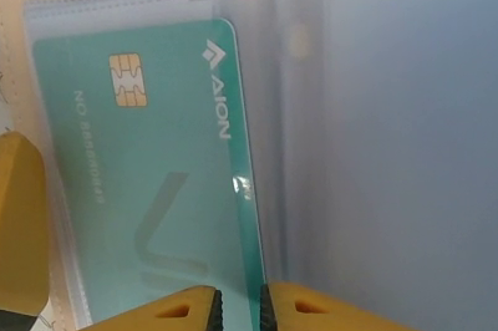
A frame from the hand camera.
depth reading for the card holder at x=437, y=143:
7.8 centimeters
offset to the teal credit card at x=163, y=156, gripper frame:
1.6 centimeters to the left, 2.2 centimeters up, 2.0 centimeters forward
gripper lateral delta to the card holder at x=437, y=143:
3.1 centimeters to the right
